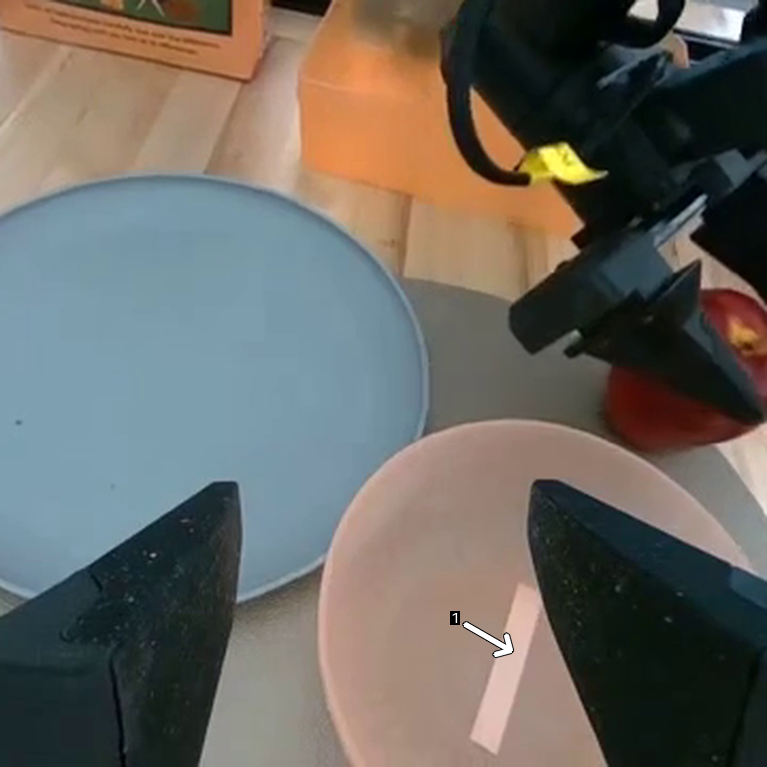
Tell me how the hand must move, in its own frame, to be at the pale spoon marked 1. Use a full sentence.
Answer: Reaching the pale spoon marked 1 means the fingers travel 68 mm to the right, 153 mm down and 141 mm forward.
